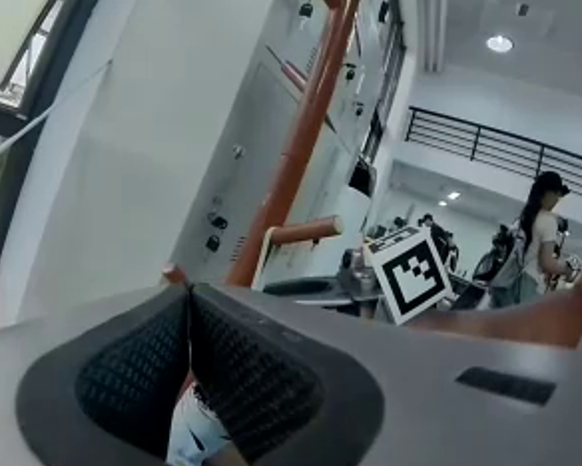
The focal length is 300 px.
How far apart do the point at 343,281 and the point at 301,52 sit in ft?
1.570

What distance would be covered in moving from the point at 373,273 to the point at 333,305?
0.056 m

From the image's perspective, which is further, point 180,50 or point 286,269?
point 286,269

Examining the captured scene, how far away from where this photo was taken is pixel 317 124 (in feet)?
1.126

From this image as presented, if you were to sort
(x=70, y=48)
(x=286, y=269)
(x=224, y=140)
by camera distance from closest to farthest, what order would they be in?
(x=224, y=140) < (x=70, y=48) < (x=286, y=269)

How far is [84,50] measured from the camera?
63.6 centimetres

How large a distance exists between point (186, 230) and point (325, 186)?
69.7 cm

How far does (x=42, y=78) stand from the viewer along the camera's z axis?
633 millimetres

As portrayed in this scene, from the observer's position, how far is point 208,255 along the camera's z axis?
58.4 cm

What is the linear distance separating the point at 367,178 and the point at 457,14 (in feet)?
15.368

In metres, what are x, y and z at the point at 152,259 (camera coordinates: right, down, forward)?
(-0.237, 0.057, 0.504)

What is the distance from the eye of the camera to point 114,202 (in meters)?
0.550

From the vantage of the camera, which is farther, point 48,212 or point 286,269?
point 286,269

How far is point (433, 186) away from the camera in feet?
22.286

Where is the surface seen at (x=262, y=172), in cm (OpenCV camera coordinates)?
(-5.7, -12.5, 62.9)

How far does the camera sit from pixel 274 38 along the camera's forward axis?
1.541 ft

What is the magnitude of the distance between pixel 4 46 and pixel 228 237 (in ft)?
3.378

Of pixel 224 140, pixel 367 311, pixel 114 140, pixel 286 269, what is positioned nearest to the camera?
pixel 367 311

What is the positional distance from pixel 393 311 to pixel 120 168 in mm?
545

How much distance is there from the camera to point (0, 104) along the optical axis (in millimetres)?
570

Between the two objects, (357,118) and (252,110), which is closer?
(252,110)

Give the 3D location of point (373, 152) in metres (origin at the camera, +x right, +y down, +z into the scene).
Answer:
(1.706, -1.542, 6.138)

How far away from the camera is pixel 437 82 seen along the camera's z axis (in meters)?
6.234
